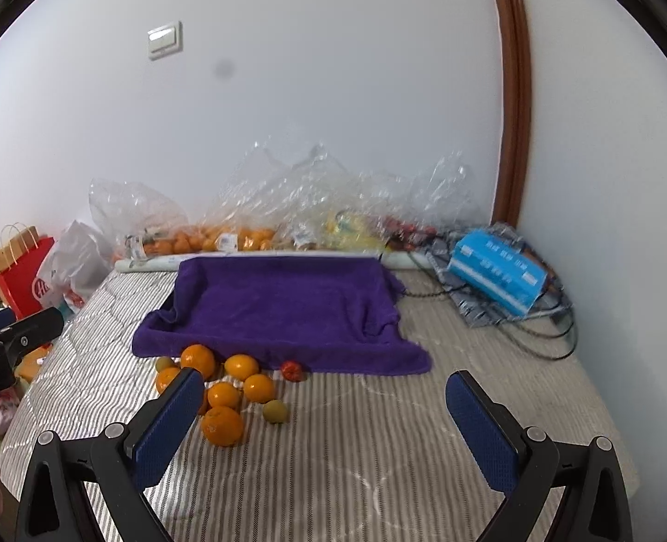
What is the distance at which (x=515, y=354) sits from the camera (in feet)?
1.080

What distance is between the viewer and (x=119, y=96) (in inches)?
17.63

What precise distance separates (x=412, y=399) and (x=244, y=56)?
0.675 m

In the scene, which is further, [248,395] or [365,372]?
[365,372]

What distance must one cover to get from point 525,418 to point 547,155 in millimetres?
526

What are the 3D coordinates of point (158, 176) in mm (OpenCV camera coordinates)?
(-416, -234, 568)

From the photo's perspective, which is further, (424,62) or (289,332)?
(424,62)

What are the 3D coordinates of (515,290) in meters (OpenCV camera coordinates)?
(0.274, 0.025, 0.368)

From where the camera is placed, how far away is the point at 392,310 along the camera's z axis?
35.6 centimetres

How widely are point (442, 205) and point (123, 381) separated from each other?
66.0 cm

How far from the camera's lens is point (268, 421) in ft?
0.859

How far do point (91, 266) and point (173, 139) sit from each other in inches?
15.21

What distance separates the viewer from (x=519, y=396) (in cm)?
27.1

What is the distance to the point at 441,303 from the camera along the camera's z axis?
429mm

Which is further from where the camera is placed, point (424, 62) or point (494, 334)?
point (424, 62)

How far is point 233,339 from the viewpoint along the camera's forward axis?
12.46 inches

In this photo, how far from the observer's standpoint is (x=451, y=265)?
1.470 ft
